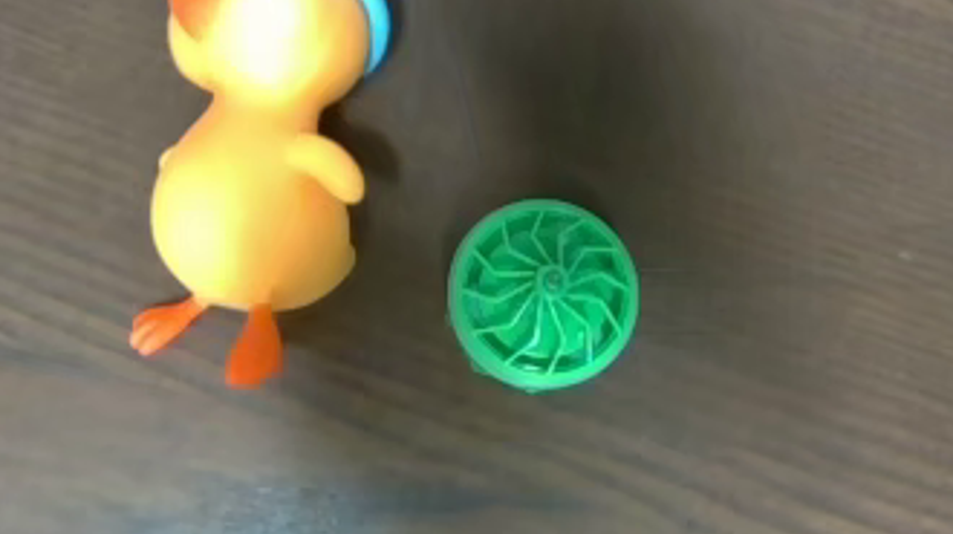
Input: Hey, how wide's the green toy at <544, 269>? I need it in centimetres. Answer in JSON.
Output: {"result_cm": 5.0}
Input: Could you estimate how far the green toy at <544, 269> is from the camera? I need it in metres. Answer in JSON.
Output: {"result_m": 0.249}
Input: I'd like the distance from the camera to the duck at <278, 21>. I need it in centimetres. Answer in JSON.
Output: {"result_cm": 23.6}
